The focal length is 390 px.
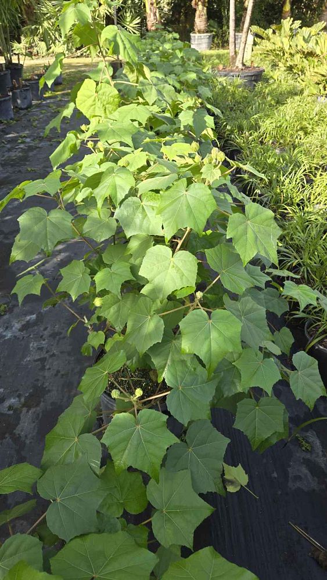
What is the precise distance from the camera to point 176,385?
104 cm

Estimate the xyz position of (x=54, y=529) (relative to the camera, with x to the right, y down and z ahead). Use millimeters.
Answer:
(-221, 487, 783)

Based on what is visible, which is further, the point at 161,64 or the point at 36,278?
the point at 161,64

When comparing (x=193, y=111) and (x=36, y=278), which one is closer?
(x=36, y=278)

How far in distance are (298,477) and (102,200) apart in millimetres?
1276

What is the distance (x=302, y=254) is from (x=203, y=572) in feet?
6.75

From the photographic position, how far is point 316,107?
443 centimetres

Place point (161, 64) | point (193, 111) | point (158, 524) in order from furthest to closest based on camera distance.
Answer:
point (161, 64), point (193, 111), point (158, 524)

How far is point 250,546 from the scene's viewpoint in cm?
130

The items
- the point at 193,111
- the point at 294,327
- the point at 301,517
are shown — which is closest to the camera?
the point at 301,517

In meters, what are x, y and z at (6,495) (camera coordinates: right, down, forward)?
(-0.58, 0.76, 1.43)

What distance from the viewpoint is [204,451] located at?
106 centimetres

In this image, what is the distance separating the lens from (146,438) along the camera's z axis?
0.91m

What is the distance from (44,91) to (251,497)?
7.78 m

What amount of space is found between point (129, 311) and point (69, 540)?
57cm

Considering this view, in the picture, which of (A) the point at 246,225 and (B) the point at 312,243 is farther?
(B) the point at 312,243

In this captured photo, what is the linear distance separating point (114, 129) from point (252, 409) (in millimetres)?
987

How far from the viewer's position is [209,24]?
1350cm

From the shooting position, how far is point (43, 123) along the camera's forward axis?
560cm

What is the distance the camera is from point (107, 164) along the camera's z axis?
1.13 m

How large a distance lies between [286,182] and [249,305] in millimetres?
2187

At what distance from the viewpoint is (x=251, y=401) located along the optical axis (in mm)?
1122

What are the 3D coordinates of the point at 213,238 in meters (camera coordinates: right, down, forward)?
(0.15, -0.16, 1.18)
